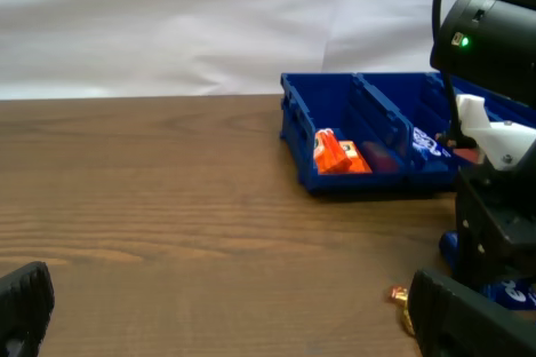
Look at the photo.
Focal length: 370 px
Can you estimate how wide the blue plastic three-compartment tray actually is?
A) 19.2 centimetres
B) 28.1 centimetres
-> A
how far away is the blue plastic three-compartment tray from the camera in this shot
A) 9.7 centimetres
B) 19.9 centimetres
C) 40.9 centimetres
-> C
